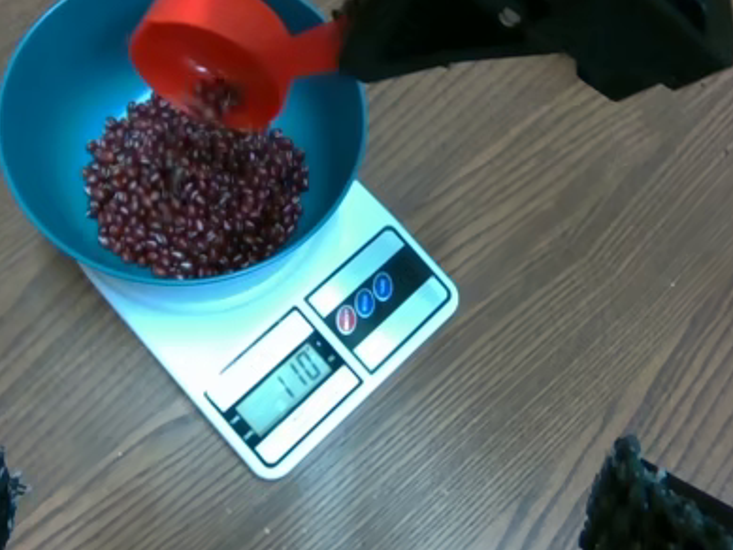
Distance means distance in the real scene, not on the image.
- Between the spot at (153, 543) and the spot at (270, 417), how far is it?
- about 3 in
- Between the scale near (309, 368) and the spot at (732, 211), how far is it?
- about 12 in
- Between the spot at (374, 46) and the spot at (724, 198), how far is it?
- about 13 in
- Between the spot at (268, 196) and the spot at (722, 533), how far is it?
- about 11 in
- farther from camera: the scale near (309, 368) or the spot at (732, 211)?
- the spot at (732, 211)
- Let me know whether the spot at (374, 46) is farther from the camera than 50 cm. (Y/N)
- N
